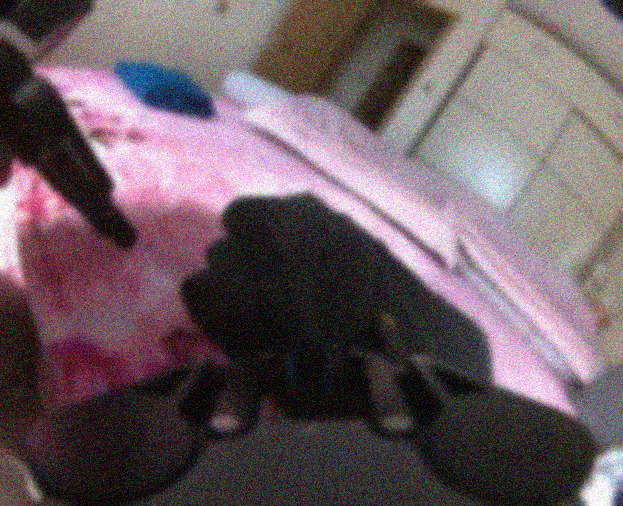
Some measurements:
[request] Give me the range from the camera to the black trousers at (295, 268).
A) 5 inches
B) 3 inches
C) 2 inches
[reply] A
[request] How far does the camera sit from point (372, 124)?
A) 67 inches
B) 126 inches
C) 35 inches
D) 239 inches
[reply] B
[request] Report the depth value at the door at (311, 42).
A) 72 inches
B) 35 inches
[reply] A
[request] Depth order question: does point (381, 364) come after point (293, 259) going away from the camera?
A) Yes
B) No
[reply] B
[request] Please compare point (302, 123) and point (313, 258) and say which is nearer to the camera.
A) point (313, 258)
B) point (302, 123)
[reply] A
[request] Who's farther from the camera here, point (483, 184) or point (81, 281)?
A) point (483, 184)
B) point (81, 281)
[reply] A
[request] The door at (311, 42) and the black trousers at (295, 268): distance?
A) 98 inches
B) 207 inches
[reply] A
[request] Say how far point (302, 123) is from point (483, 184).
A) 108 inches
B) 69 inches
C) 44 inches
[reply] B
